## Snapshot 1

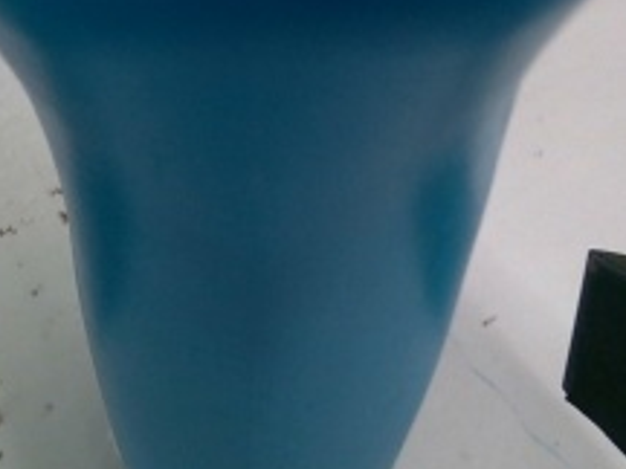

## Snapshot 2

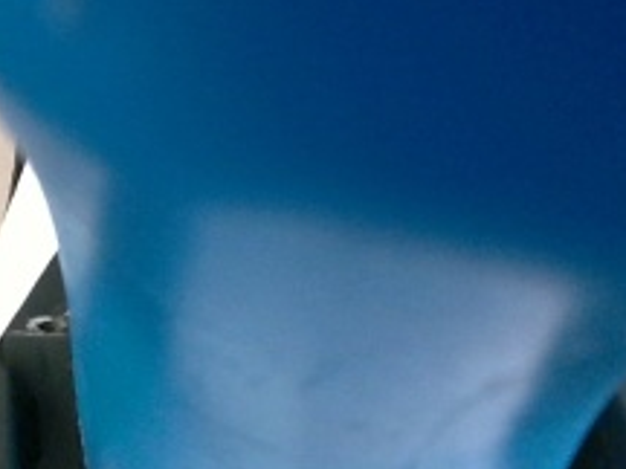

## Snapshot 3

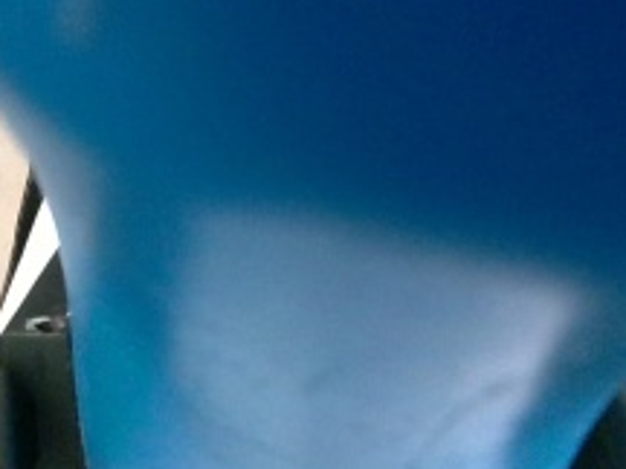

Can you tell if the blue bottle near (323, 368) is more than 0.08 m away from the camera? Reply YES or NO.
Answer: NO
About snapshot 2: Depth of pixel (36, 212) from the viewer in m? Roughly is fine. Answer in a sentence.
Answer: The depth of pixel (36, 212) is 0.27 m.
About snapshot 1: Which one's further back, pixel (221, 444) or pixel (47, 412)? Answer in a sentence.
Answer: Measured from the camera, the farther of pixel (221, 444) and pixel (47, 412) is pixel (47, 412).
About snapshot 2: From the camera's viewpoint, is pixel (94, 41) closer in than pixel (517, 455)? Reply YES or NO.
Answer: YES
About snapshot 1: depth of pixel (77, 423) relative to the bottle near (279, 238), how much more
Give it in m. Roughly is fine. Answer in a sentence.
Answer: Pixel (77, 423) is farther from the camera than the bottle near (279, 238) by 0.08 m.
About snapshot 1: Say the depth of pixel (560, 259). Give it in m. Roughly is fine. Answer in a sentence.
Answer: Relative to the camera, pixel (560, 259) sits at a depth of 0.20 m.
